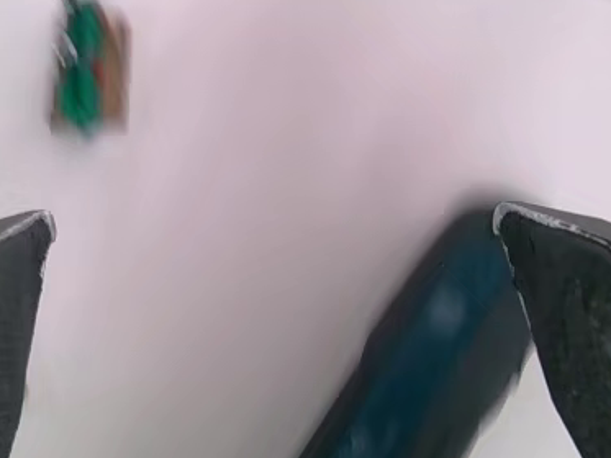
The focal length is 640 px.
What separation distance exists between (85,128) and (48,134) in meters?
0.03

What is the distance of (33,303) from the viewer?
93 millimetres

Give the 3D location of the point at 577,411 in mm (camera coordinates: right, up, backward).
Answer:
(34, -23, -85)

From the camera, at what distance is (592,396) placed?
0.08m

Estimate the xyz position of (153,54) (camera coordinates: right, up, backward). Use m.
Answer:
(-0.054, 0.061, -0.218)

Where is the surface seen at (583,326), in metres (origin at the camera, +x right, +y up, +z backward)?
(0.034, -0.012, -0.083)

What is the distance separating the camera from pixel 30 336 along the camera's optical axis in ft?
0.30

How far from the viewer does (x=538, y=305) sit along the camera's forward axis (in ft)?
0.31

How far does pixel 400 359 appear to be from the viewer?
17.3 cm

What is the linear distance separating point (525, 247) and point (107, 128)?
0.515ft

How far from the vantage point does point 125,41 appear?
0.21 metres

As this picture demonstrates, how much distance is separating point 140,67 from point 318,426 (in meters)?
0.13

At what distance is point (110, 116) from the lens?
204 mm

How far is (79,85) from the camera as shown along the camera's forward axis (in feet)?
0.64

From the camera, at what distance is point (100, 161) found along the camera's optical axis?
21.2cm
